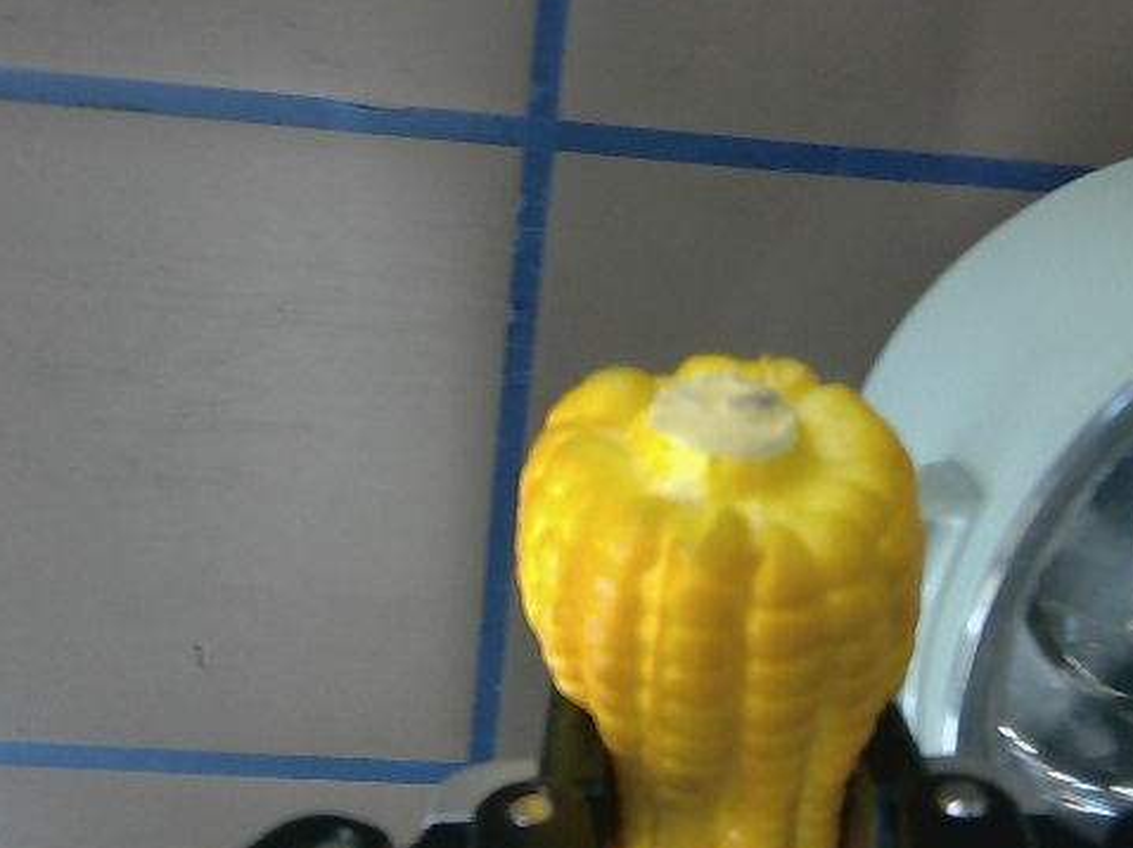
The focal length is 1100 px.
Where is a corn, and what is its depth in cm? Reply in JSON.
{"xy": [721, 538], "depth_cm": 11.1}
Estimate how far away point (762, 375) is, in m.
0.13
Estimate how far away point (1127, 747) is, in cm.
33.3
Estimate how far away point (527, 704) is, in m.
0.41
